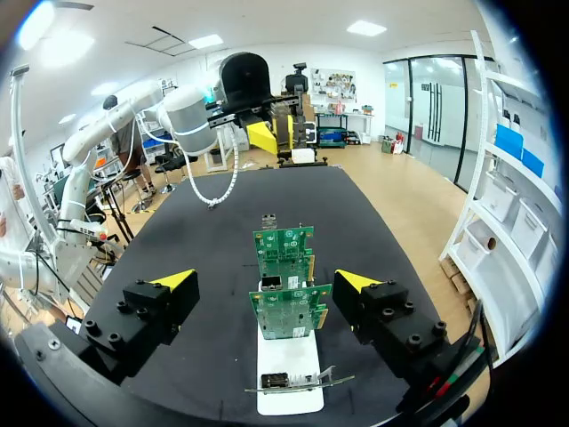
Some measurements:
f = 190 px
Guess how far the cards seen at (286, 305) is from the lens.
0.14 meters
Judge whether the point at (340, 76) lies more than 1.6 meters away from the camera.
yes
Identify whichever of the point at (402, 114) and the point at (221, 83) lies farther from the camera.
the point at (402, 114)
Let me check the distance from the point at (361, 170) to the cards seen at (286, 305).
2.86 meters
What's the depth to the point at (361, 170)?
2.60 meters
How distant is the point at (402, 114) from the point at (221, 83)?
4.72 meters
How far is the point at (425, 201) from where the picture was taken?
1.73 meters
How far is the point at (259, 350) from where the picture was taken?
0.20 meters
